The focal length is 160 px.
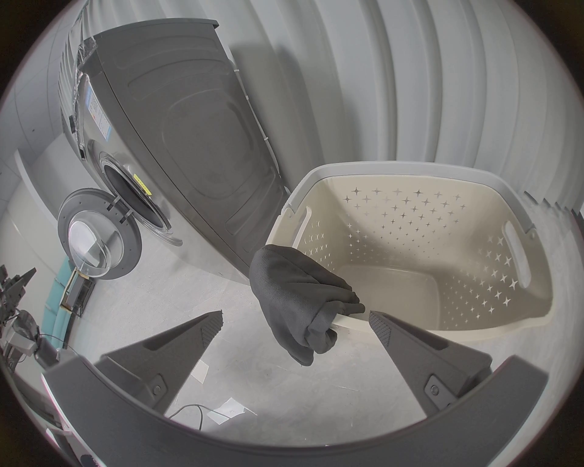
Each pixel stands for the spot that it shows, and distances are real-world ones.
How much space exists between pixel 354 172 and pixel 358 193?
45 mm

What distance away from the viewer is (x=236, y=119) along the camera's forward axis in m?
0.369

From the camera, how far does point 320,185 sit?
29.9 centimetres

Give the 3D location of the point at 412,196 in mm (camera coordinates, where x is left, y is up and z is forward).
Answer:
(-225, 69, 250)

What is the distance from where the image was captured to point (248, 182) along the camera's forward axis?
444 mm

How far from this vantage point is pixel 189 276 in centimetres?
72.6

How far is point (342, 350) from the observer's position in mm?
351

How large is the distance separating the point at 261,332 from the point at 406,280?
1.561 feet

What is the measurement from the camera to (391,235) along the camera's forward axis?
33.8 cm

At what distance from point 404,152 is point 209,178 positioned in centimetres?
71.7

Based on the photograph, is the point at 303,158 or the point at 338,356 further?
the point at 303,158

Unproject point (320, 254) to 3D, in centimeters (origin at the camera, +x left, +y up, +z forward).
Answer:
(-6.3, -5.0, 35.7)

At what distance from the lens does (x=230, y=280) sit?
628 mm

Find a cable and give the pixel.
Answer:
[199, 406]

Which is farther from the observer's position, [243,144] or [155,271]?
[155,271]

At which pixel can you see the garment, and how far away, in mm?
[297,298], 142 mm

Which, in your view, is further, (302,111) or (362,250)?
(302,111)

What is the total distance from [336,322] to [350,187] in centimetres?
24.9

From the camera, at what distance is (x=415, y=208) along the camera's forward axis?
0.864 feet
